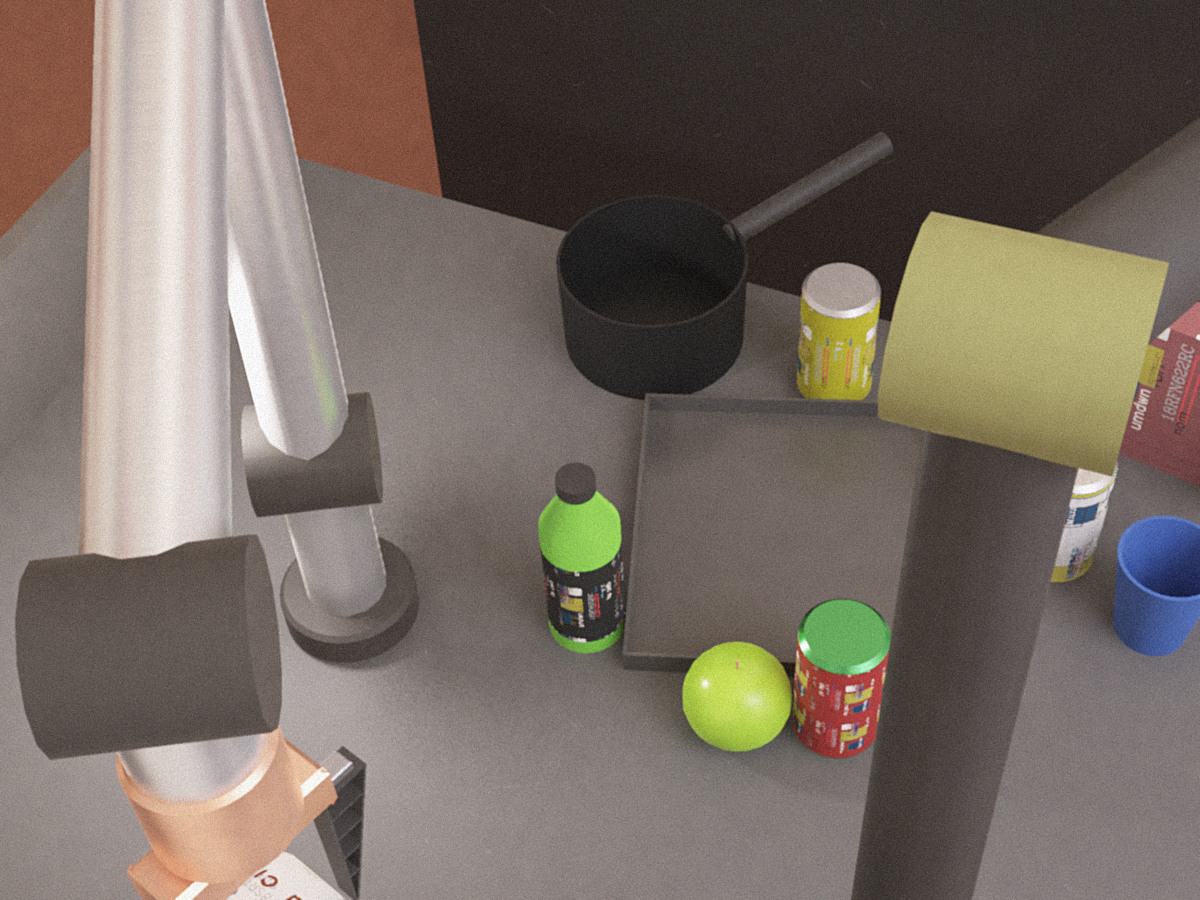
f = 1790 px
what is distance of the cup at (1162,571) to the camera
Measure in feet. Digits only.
4.6
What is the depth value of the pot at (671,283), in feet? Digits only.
5.6
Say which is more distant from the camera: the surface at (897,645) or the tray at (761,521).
tray at (761,521)
